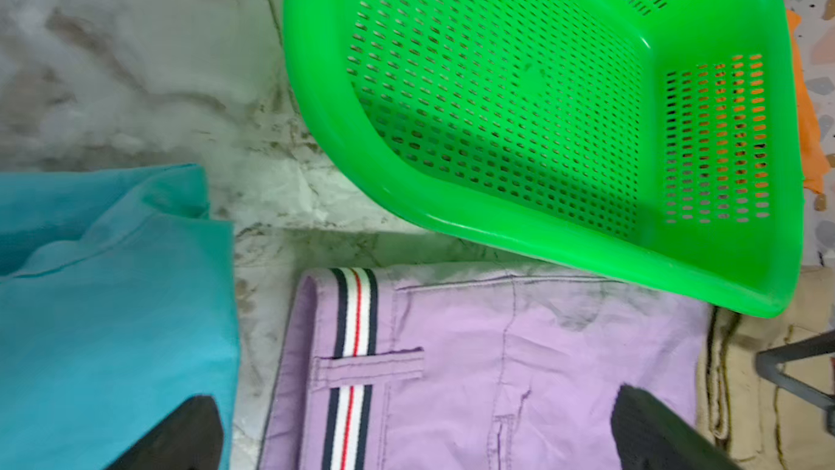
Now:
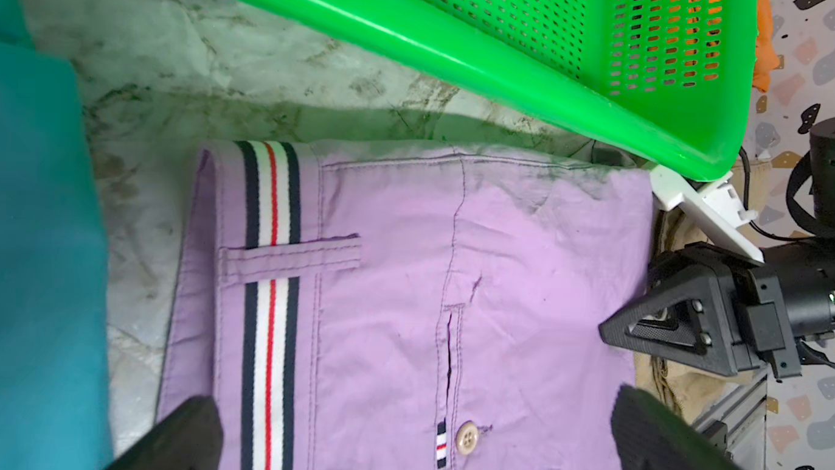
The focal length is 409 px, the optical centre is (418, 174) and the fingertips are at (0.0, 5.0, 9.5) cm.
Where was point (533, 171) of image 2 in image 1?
[583, 288]
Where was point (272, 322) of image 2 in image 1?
[348, 423]
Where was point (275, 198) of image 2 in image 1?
[358, 317]
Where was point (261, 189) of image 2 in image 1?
[349, 310]
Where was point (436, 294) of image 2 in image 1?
[488, 405]
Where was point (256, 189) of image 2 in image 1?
[345, 309]
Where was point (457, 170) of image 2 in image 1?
[509, 291]
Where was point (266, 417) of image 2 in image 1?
out of view
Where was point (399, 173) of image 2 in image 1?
[459, 294]
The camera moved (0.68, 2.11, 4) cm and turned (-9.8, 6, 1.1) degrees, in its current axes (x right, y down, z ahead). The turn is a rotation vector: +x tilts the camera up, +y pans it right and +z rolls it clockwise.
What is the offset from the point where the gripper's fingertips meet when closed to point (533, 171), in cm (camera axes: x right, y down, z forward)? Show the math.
In image 1: (583, 288)
Lens distortion: small, but non-square pixels can throw off triangulation
Estimated depth ~ 23.1 cm
Right of the camera = (x - centre x) * depth / focal length = (533 - 418) * 23.1 / 409 = 6.5 cm
Down from the camera = (y - centre y) * depth / focal length = (171 - 174) * 23.1 / 409 = -0.2 cm
From the fingertips = (right, down, depth) - fingertips = (6.5, -0.2, 23.1) - (0.0, 5.0, 9.5) = (6.5, -5.2, 13.6) cm
Would the fingertips close on that exact spot? no
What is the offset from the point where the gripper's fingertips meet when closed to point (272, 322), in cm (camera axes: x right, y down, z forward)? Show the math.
In image 1: (348, 423)
Lens distortion: small
Without the rotation = (348, 423) rotated by (9.8, -6, -1.1) degrees = (315, 341)
Parallax in x = 315 - 272 = 43 px
Pixels from centre = 315 - 418 = -103 px
Depth = (focal length * move right - pixels from centre * move ahead) / parallax = (409 * 0.68 - (-103) * 4) / 43 = (278.12 - (-412)) / 43 = 690.12 / 43 = 16.0 cm
Right of the camera ~ -5.7 cm
Down from the camera ~ 5.4 cm
From the fingertips = (right, down, depth) - fingertips = (-5.7, 5.4, 16.0) - (0.0, 5.0, 9.5) = (-5.7, 0.4, 6.5) cm
Would the fingertips close on that exact spot? no
